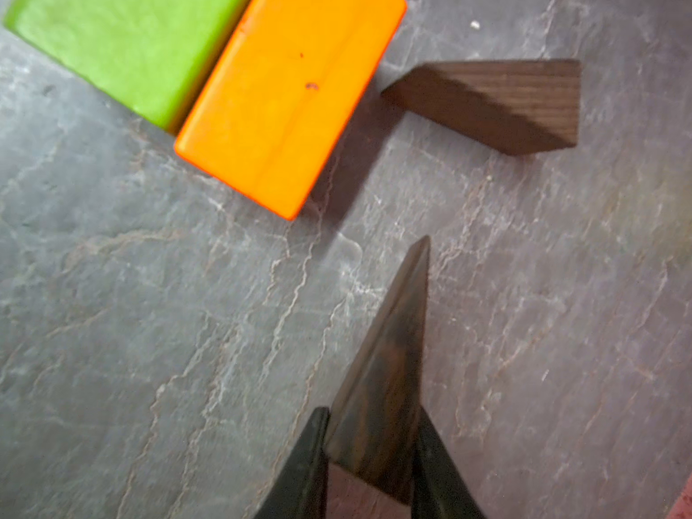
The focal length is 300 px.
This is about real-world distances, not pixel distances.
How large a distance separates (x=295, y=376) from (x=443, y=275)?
0.071 metres

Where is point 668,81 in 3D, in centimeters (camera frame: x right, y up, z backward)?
(16.7, 8.5, -14.4)

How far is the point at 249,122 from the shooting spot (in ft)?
0.228

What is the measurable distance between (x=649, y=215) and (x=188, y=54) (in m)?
0.224

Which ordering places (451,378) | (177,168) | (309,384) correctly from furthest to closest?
1. (451,378)
2. (309,384)
3. (177,168)

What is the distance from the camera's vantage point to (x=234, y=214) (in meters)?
0.100

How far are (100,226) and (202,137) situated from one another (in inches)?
1.90

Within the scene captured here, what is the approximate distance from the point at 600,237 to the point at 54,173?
22.2cm

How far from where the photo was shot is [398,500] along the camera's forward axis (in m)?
0.075

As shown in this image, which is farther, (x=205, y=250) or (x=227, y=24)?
(x=205, y=250)

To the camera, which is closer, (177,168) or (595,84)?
(177,168)

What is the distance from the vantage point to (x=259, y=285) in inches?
4.21

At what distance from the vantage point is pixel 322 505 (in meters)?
0.098

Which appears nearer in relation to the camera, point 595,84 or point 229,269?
point 229,269

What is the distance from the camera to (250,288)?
0.348 feet

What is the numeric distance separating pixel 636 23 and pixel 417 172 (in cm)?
13.1

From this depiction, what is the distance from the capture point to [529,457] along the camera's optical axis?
167mm

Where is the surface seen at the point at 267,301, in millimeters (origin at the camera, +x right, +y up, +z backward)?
(-27, -14, -109)

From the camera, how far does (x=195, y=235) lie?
0.098m

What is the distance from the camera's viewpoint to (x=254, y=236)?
4.05 inches

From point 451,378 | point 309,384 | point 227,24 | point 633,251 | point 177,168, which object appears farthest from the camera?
point 633,251

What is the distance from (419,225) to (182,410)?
0.106m

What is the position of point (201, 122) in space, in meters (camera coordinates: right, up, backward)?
(-0.031, 0.028, -0.067)
